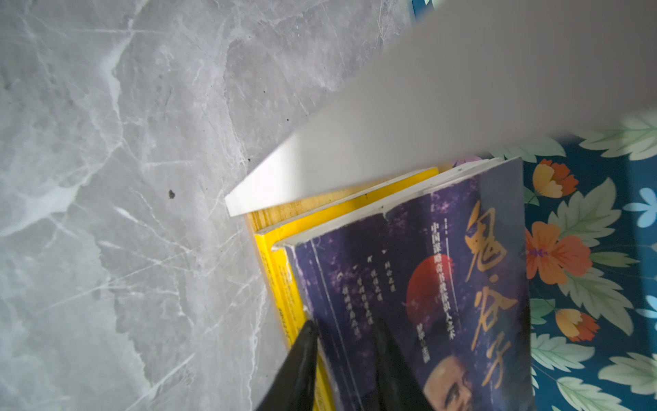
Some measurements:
> Pushing the red disc at column 430, row 286 in a straight line until it touches the yellow paperback at column 280, row 284: which way does the red disc at column 430, row 286 travel in the camera's view, left or right?
Left.
> If a tool sweeps the yellow paperback at column 280, row 284 leftward in the camera image, does the yellow paperback at column 280, row 284 get closer to the red disc at column 430, row 286?
No.
